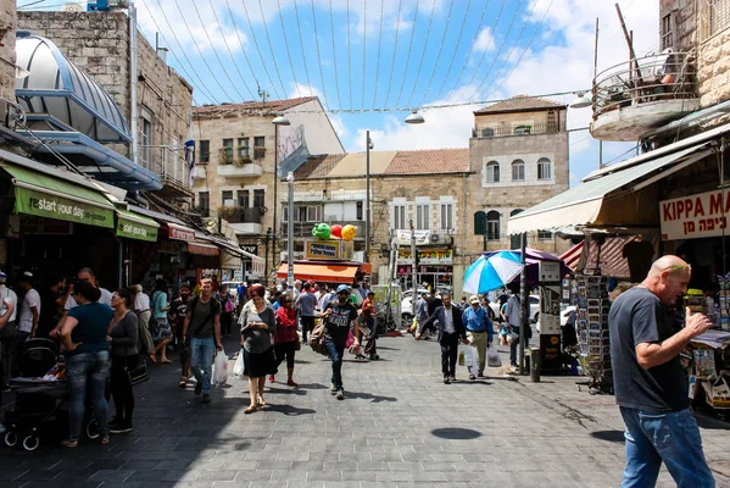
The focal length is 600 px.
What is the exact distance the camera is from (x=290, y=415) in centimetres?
749

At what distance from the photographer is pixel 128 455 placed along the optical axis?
18.4ft

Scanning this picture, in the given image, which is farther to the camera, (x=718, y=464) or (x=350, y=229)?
(x=350, y=229)

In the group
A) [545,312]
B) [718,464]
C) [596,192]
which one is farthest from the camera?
[545,312]

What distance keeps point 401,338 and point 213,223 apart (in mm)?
9306

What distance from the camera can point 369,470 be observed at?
523cm

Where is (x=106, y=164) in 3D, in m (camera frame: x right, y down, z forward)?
(-5.40, -1.67, 12.50)

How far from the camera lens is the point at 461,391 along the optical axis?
31.9 ft

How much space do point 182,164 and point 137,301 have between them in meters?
11.1

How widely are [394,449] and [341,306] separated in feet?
11.9

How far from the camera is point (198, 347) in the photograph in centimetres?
806

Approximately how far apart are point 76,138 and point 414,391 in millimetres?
7585

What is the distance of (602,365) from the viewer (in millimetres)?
9035

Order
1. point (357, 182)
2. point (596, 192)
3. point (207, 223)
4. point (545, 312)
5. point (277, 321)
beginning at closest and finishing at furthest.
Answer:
point (596, 192)
point (277, 321)
point (545, 312)
point (207, 223)
point (357, 182)

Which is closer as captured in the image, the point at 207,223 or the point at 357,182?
the point at 207,223

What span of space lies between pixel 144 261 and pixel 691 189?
12468 mm

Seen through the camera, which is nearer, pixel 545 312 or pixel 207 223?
pixel 545 312

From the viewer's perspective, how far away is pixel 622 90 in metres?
9.93

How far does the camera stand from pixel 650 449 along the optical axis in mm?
3510

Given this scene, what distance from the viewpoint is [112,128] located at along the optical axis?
13.5 metres

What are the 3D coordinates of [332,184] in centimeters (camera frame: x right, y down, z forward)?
(-220, -396, 4003)

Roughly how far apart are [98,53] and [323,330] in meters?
12.5

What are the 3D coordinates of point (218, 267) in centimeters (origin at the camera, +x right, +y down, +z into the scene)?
(-501, 81, 2046)
